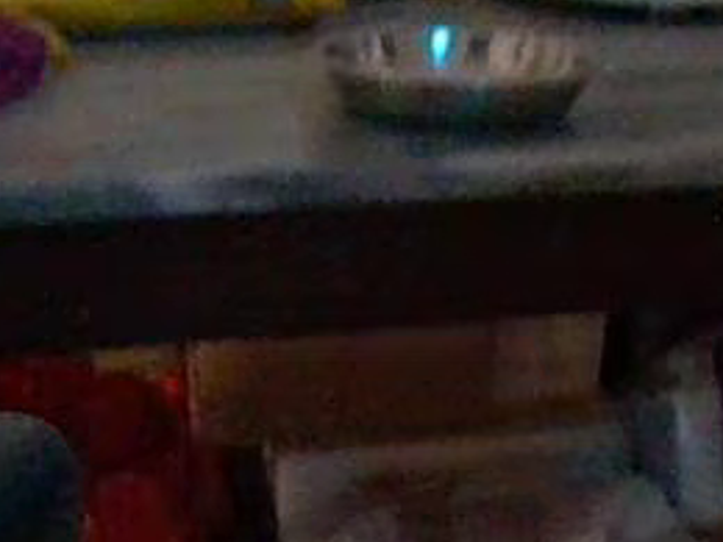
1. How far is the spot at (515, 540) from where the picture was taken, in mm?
994
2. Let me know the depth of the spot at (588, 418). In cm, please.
113.9
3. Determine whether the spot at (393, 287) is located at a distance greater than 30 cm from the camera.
Yes
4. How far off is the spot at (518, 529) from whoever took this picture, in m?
1.012
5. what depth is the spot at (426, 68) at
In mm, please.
650
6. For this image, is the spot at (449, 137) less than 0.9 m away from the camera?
Yes
